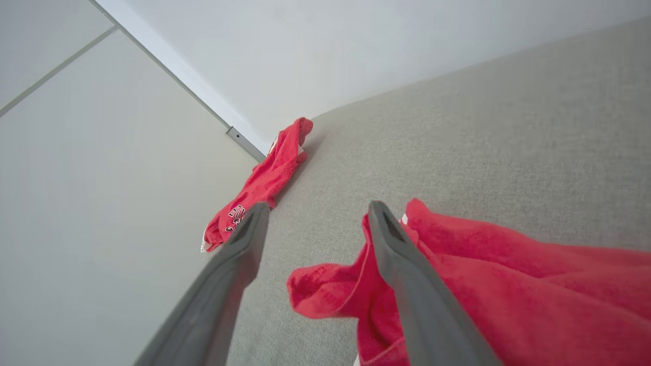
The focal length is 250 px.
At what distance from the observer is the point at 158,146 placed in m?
0.910

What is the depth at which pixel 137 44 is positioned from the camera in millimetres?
899

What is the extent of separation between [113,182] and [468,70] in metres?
1.007

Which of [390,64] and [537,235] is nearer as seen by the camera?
[537,235]

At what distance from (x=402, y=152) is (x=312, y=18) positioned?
44.6cm

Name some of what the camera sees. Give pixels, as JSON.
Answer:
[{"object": "red cloth", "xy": [460, 265]}]

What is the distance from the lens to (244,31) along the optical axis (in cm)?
69.1

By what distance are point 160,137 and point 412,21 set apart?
0.882 metres

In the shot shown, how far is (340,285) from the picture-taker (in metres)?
0.137

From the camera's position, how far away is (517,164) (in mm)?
177

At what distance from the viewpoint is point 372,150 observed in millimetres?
303

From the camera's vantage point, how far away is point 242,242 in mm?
83

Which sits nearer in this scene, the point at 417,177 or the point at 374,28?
the point at 417,177

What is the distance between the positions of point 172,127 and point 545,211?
3.548ft

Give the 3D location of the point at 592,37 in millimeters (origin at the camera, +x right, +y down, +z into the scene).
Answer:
(234, -129, 215)

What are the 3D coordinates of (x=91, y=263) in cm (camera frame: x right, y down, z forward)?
(-73.1, 24.9, 75.3)

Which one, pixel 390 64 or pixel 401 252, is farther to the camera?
pixel 390 64

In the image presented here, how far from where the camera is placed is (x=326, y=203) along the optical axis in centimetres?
29.7
